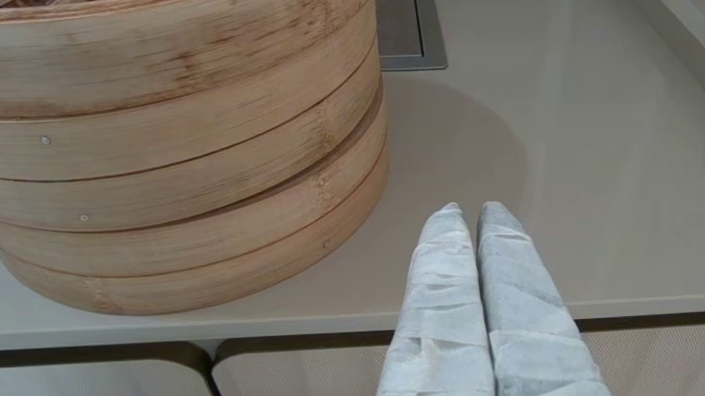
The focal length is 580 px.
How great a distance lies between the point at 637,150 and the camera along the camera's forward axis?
0.415m

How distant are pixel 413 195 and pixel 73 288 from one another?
0.212 metres

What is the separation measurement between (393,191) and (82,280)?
196mm

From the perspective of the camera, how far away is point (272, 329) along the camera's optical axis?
325mm

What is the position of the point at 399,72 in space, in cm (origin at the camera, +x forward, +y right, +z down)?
(53.7, 4.2, -11.6)

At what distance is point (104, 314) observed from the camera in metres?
0.336

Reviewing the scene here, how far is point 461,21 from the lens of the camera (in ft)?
2.017

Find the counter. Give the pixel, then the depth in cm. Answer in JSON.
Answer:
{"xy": [606, 183], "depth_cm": 39.1}

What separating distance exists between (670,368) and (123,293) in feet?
1.111

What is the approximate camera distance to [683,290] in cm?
31.6

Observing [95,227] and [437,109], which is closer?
[95,227]

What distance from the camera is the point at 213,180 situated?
0.282 m

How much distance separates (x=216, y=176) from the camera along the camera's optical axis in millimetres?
282

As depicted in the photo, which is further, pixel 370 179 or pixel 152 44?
pixel 370 179

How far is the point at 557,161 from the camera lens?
1.358ft

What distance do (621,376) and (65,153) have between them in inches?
13.54

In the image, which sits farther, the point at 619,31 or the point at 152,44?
the point at 619,31

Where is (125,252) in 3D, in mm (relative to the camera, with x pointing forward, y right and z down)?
(299, -114, 28)
